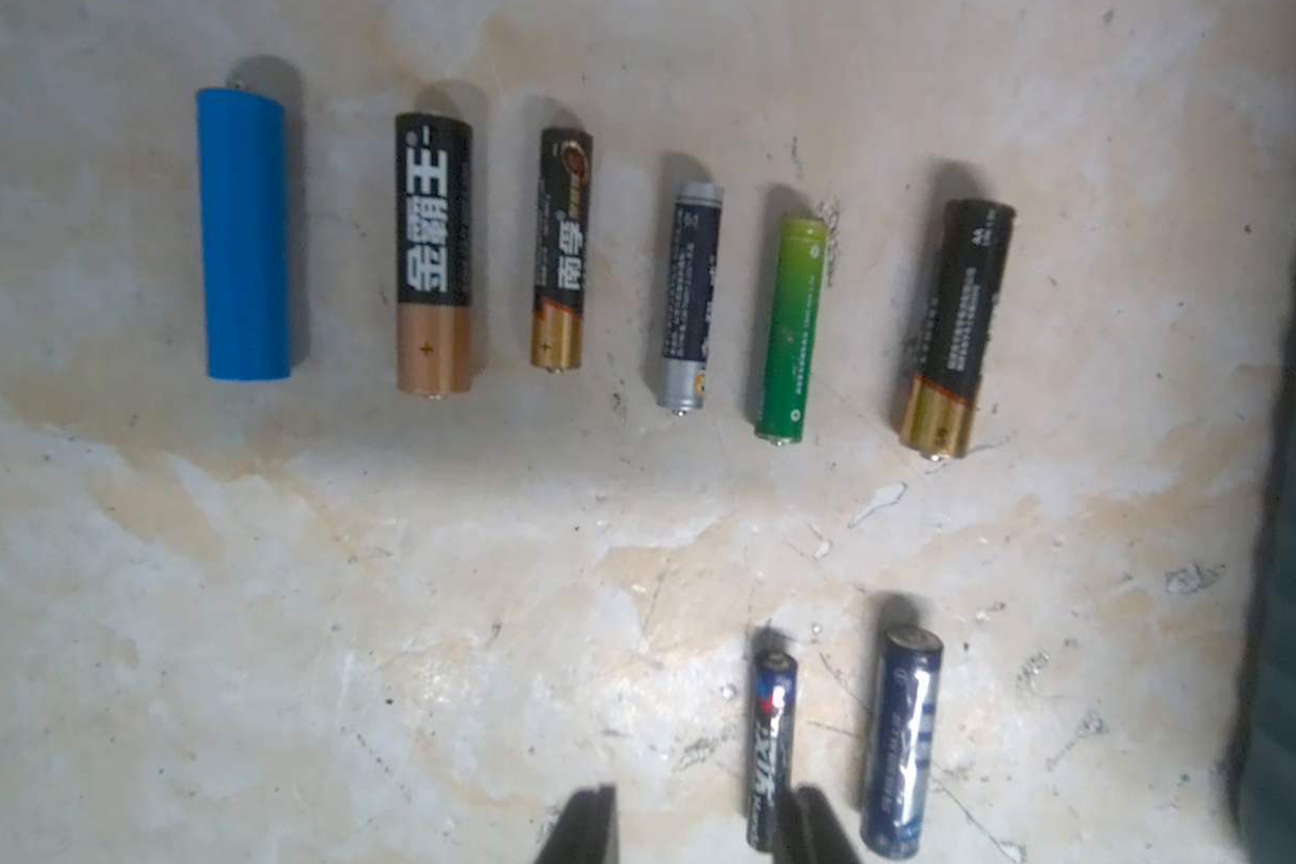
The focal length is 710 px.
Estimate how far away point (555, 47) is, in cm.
14.0
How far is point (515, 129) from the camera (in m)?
0.14
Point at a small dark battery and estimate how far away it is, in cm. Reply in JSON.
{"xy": [771, 667], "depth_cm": 15.6}
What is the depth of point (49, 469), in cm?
14.4
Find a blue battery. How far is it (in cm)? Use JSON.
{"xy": [242, 151], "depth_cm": 12.7}
